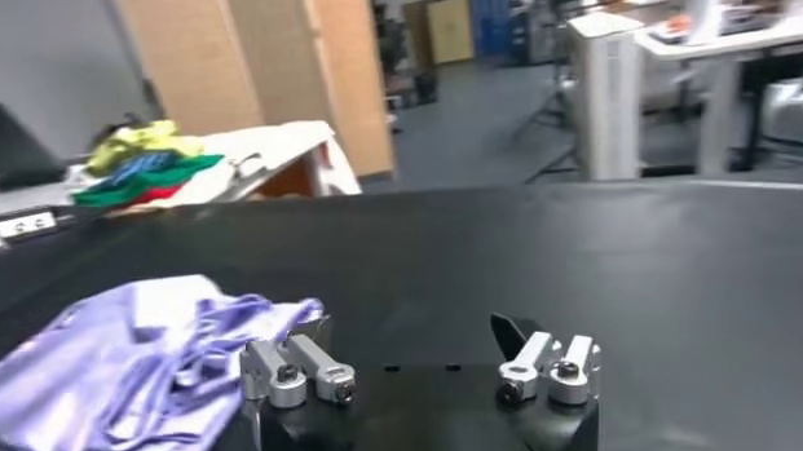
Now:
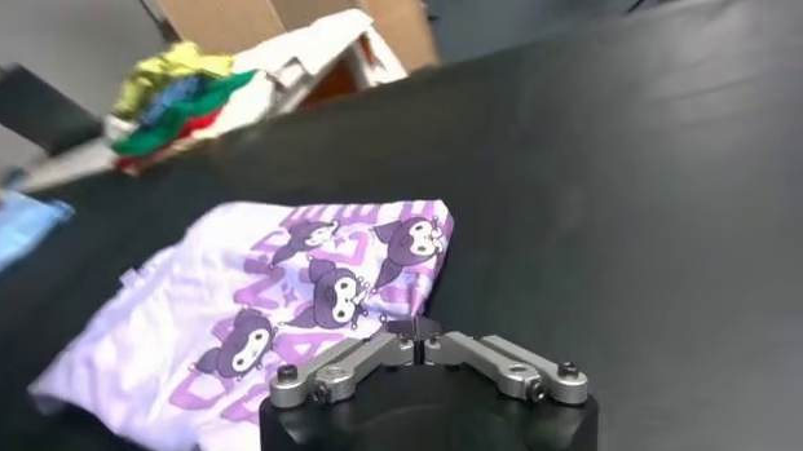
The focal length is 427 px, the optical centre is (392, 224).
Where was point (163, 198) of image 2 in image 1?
[109, 252]
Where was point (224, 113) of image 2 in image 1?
[183, 189]
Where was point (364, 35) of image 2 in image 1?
[324, 143]
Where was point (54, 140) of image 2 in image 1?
[9, 174]
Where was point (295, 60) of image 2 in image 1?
[257, 155]
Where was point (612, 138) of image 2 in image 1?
[443, 272]
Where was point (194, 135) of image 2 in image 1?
[151, 202]
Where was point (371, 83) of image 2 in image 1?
[323, 184]
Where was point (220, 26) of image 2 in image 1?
[202, 102]
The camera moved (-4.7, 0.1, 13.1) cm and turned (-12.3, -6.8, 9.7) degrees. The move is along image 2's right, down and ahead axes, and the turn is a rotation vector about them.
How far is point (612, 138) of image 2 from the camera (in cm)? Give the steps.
Match in image 1: (443, 272)
Lens distortion: small
With the camera's turn undone = (443, 272) rotated by (12.3, 6.8, -9.7) degrees = (495, 166)
Disparity in x = 495 − 612 = -117 px
Pixels from centre = 495 − 392 = 103 px
Depth = (focal length × move right − pixels from centre × move ahead) / disparity = (427 × (-4.7) − 103 × 13.1) / (-117) = (-2006.9 − 1349.3) / (-117) = -3356.2 / (-117) = 28.7 cm
